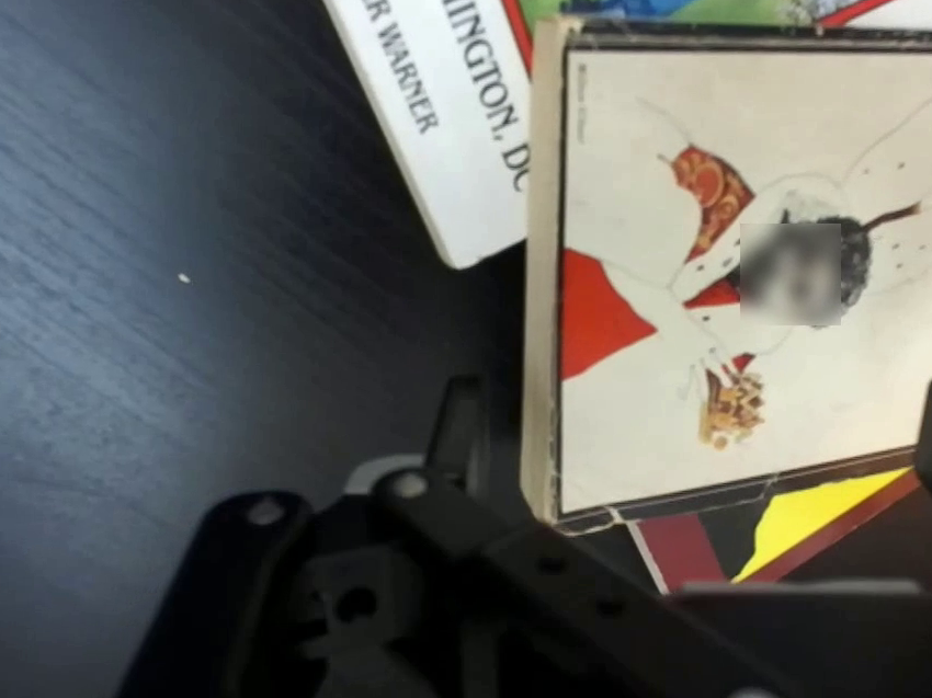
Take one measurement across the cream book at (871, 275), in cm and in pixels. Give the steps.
Actual size ≈ 10.8 cm
Opposite edges: (864, 473), (881, 33)
Size in the image = √((881 - 864)² + (473 - 33)²) = 440 px
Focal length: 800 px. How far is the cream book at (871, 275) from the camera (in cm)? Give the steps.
Distance from the camera = focal length × actual size / size in the image = 800 × 10.8 / 440 = 19.6 cm
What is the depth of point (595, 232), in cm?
16.0
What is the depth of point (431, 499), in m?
0.112
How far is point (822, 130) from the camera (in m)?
0.170
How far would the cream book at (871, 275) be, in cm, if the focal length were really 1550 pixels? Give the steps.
Distance from the camera = focal length × actual size / size in the image = 1550 × 10.8 / 440 = 38.0 cm
